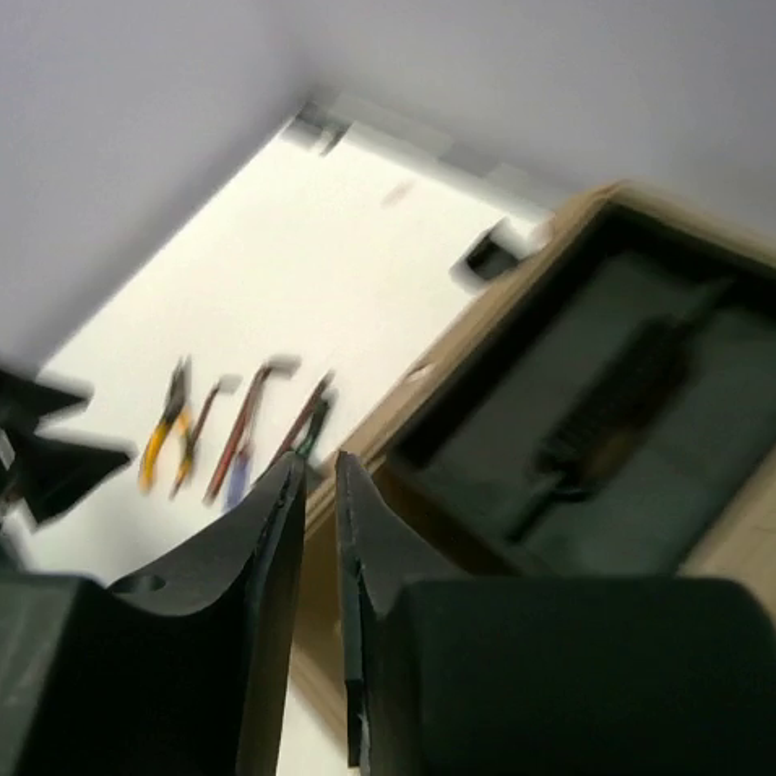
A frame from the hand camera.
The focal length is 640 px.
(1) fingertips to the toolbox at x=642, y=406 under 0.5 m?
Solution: Yes
